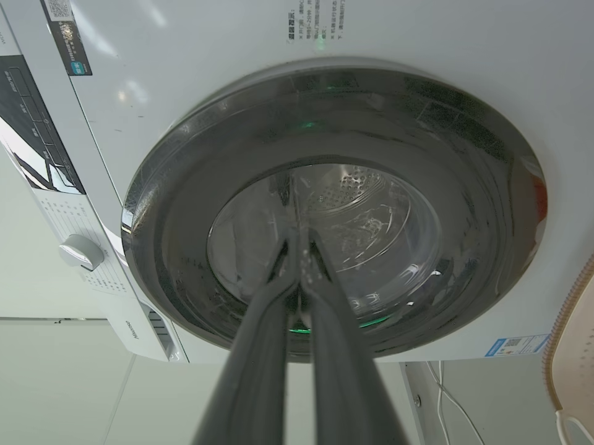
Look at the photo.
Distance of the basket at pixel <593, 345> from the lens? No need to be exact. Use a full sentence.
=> The basket at pixel <593, 345> sits 0.44 m from the camera.
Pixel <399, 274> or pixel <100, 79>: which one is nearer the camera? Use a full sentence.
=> Looking at pixel <399, 274> and pixel <100, 79>, what sits nearer the lens is pixel <100, 79>.
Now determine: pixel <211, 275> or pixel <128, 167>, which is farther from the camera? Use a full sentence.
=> Measured from the camera, the farther of pixel <211, 275> and pixel <128, 167> is pixel <211, 275>.
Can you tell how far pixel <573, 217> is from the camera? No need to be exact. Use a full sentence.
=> Relative to the camera, pixel <573, 217> sits at a depth of 0.41 m.
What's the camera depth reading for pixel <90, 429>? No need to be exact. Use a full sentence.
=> From the viewpoint of this photo, pixel <90, 429> is 0.85 m away.
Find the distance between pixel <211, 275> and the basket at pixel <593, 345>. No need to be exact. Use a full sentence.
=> The distance from pixel <211, 275> to the basket at pixel <593, 345> is 0.58 m.
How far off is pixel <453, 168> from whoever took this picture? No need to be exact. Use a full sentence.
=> The scene depth at pixel <453, 168> is 0.30 m.
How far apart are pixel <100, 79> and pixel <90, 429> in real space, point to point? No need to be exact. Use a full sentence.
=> Pixel <100, 79> and pixel <90, 429> are 1.01 m apart.
